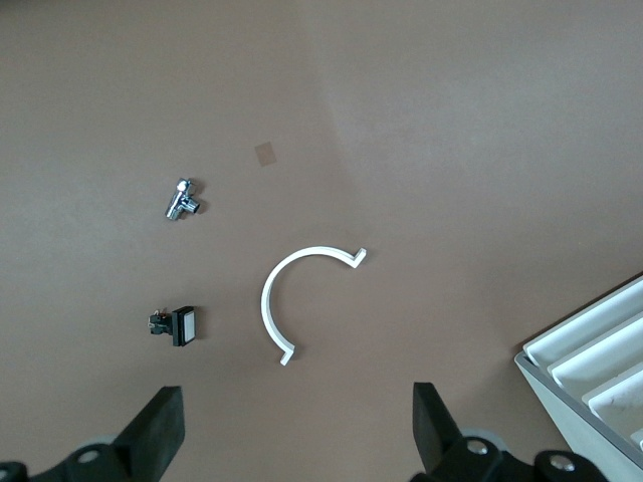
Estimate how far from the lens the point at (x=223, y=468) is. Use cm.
Roughly 58.4 centimetres
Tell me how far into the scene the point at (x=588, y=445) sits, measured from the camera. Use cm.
Roughly 44.3 centimetres
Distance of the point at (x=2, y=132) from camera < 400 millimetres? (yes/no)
No
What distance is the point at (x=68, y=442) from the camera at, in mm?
Roughly 586 millimetres
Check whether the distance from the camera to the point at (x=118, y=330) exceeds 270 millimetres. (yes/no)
Yes
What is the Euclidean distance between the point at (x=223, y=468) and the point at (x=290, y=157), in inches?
Roughly 18.7 inches
